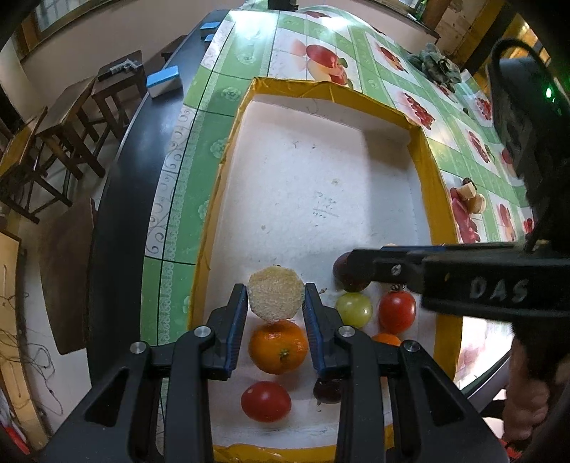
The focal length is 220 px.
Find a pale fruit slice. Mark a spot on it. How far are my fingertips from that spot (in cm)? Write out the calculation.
Where the fingertips would meet: at (273, 290), depth: about 13.1 cm
Pale fruit slice: at (276, 291), depth: about 11.3 cm
Forward = object depth - fingertip depth = 11.3 - 13.1 = -1.8 cm
Right of the fingertips: about 0.1 cm
Down from the fingertips: about -0.4 cm
Straight-line distance = sqrt(forward^2 + right^2 + down^2) = sqrt((-1.8)^2 + 0.1^2 + (-0.4)^2) = 1.8 cm
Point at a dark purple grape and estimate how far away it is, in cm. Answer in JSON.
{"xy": [339, 274], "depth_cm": 14.3}
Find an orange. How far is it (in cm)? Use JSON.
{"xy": [278, 346], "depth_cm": 10.9}
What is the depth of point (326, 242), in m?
0.165
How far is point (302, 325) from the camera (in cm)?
14.3
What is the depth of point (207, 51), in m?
0.173
